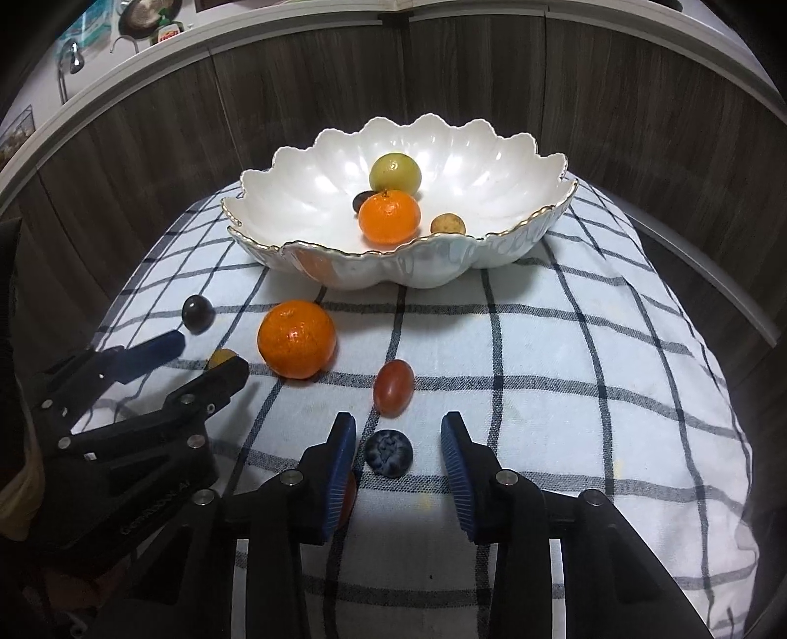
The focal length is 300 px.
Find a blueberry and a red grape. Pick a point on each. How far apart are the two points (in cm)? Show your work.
Blueberry: at (389, 452), depth ≈ 12.1 cm
Red grape: at (392, 387), depth ≈ 14.1 cm
Difference across the image ≈ 2.5 cm
Depth difference = 14.1 − 12.1 = 2.0 cm
Straight-line distance = √(difference across the image² + depth difference²) = √(2.5² + 2.0²) = 3.2 cm
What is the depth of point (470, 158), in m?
0.28
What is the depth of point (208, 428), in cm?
14.6
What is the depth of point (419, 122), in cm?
28.8
